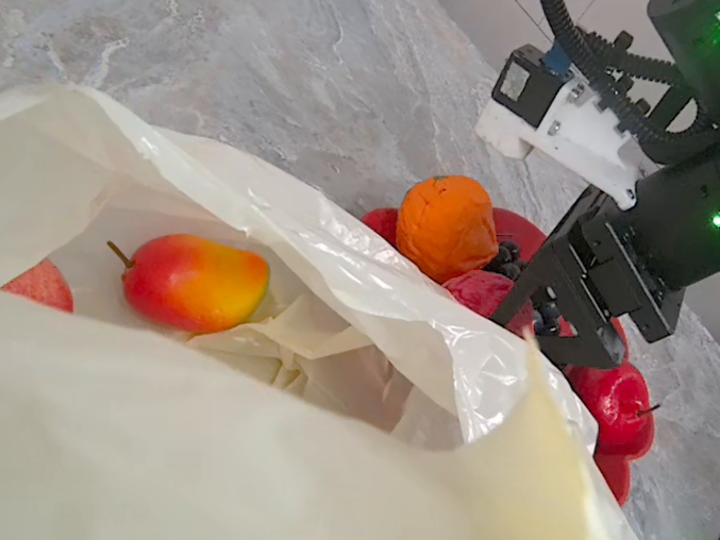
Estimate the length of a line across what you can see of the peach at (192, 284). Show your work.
Actual size ≈ 7.4 cm
Edges: (129, 266), (261, 304)
Size in pixels = √((261 - 129)² + (304 - 266)²) = 137 px
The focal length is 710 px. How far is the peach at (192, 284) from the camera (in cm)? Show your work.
Depth = focal length × actual size / size in pixels = 710 × 7.4 / 137 = 38.4 cm
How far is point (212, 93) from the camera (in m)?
0.55
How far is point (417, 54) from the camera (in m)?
0.75
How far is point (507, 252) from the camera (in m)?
0.53
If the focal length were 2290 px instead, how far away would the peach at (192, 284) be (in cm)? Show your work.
Depth = focal length × actual size / size in pixels = 2290 × 7.4 / 137 = 123.7 cm
